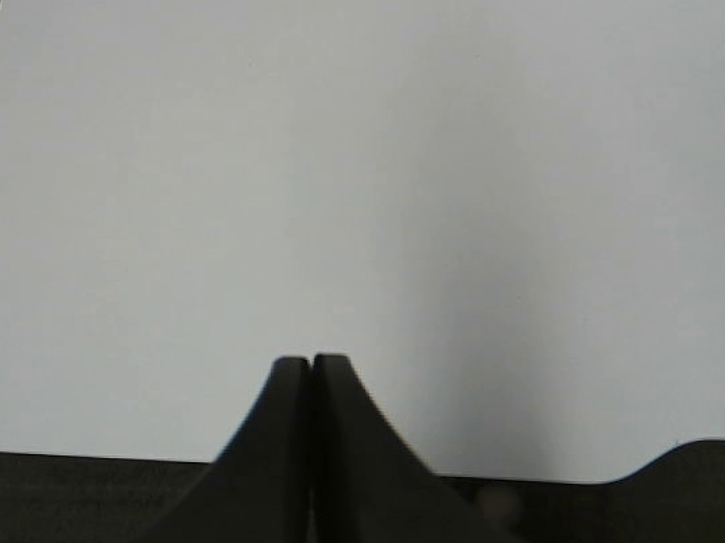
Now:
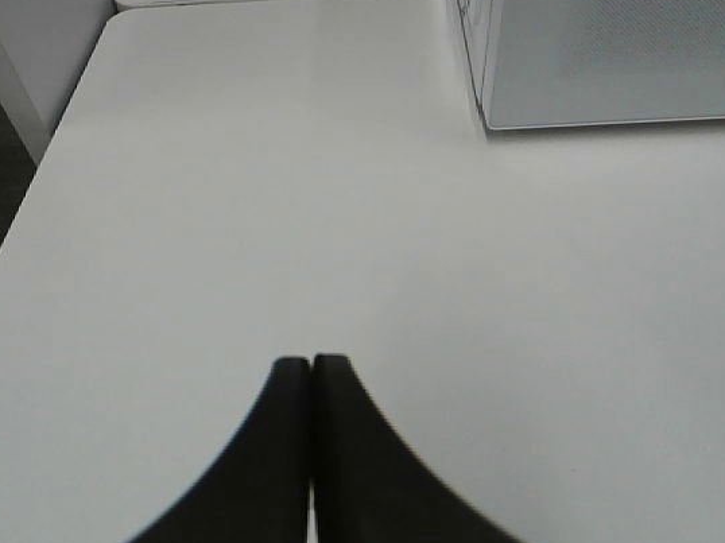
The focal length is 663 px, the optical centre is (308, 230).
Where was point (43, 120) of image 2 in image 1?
out of view
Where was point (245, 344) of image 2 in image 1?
[269, 185]
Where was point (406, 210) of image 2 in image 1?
[442, 23]
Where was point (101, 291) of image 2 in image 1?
[112, 121]
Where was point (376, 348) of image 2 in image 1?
[404, 191]
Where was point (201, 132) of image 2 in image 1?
out of view
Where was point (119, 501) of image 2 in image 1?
[159, 342]
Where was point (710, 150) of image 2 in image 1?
out of view
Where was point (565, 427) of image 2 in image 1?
[591, 278]
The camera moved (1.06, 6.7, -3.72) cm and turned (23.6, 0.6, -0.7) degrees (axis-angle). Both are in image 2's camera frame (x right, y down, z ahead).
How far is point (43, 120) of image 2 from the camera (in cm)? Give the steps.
Match in image 1: out of view, so can't triangulate
Estimated depth: about 63.9 cm
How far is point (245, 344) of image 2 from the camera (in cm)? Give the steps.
Match in image 1: (269, 185)
Lens distortion: small
Without the rotation = (269, 185) rotated by (-23.6, -0.6, 0.7) degrees = (258, 467)
Shift in y = 467 - 344 = 123 px
Pixels from centre = 467 - 230 = 237 px
Depth = (focal length * move down - pixels from centre * move ahead) / shift = (663 * 6.7 - 237 * (-3.72)) / 123 = (4442.1 - (-881.64)) / 123 = 5323.74 / 123 = 43.3 cm
